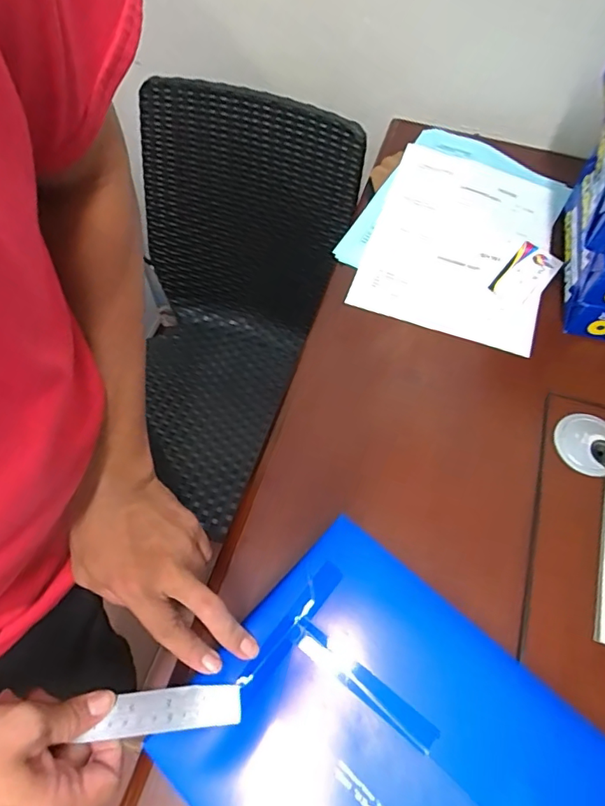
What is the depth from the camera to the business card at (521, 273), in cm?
60.2
